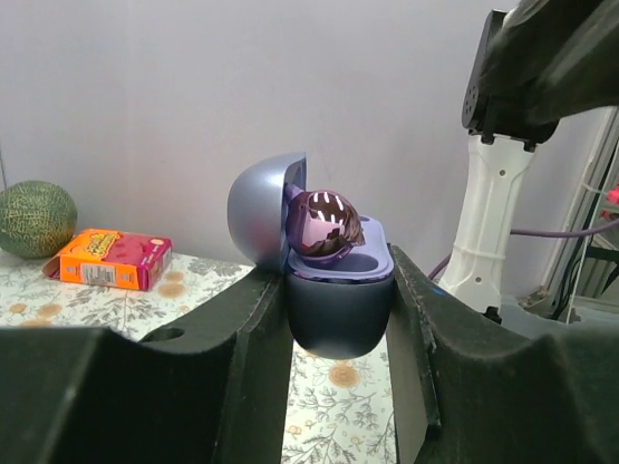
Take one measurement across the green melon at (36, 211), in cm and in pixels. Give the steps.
Real size ≈ 12.0 cm
Opposite edges: (36, 181), (36, 258)
Apparent size = 258 − 181 = 77 px
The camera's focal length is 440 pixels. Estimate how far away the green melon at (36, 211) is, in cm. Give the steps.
Distance from the camera = focal length × real size / apparent size = 440 × 12.0 / 77 = 68.6 cm
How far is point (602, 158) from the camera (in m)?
0.71
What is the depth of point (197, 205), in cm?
80.2
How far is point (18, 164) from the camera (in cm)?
79.4
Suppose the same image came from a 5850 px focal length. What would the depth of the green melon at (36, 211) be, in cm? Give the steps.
Distance from the camera = focal length × real size / apparent size = 5850 × 12.0 / 77 = 911.7 cm
